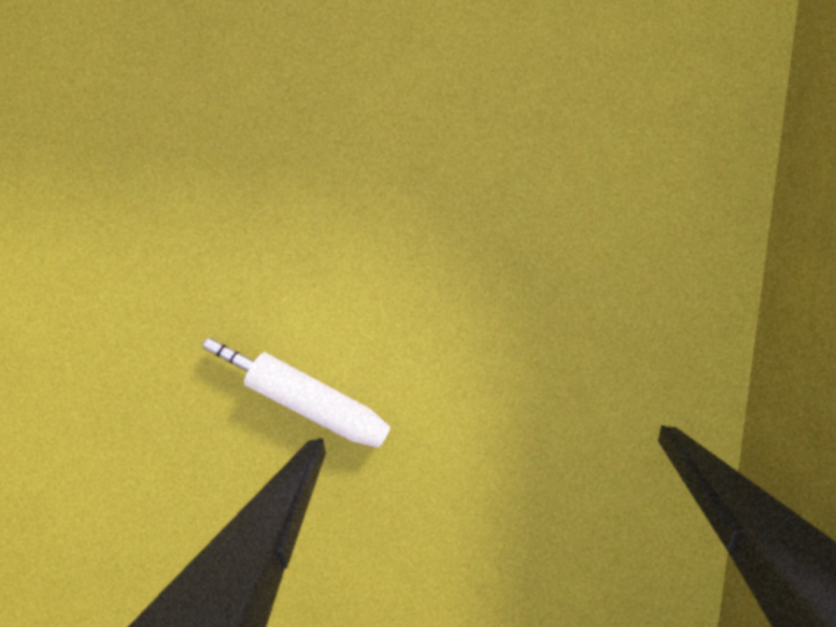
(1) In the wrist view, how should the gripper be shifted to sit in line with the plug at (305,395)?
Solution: 48 millimetres left and 15 millimetres up
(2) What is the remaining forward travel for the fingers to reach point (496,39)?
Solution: Approximately 38 millimetres
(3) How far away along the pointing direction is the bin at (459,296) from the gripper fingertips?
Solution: Approximately 17 millimetres
